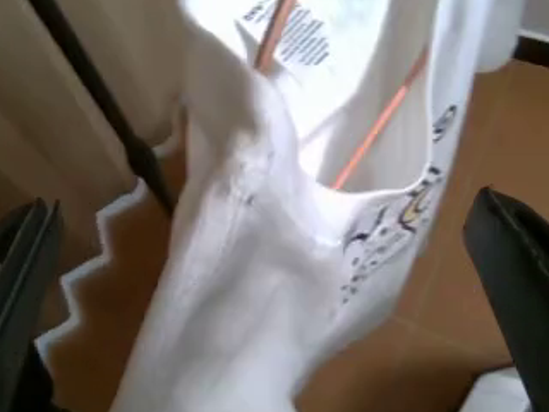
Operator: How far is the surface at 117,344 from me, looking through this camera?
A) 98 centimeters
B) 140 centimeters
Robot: B
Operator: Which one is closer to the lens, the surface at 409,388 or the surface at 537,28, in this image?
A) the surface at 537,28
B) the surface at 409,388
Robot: B
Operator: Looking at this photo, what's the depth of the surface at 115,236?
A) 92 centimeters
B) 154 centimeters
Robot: B
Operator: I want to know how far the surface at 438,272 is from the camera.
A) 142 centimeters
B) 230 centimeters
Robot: A
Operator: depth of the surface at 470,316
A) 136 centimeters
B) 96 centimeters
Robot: A
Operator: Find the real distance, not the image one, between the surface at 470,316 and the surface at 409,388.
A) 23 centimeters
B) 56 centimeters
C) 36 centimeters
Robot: A
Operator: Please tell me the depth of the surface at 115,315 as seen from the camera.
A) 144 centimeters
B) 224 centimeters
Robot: A
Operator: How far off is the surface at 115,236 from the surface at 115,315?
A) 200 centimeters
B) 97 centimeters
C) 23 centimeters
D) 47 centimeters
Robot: C
